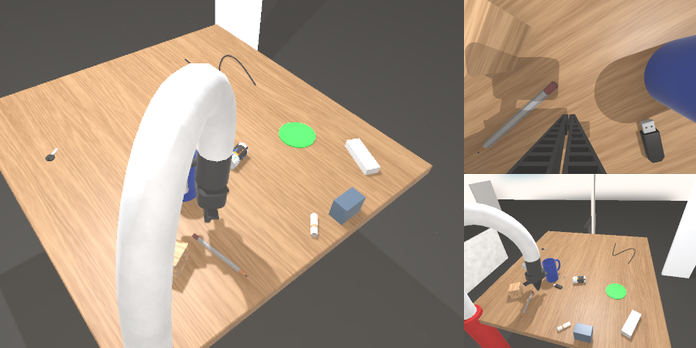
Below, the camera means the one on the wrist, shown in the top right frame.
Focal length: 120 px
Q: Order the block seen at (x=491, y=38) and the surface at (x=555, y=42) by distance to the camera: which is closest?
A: block seen at (x=491, y=38)
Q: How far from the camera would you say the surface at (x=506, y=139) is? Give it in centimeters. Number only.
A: 14.2
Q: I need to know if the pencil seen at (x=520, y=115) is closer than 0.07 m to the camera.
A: No
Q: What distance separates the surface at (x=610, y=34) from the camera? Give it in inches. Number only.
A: 4.3
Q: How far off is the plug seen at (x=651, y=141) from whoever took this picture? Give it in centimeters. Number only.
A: 11.9
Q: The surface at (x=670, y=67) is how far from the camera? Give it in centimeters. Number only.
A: 8.0
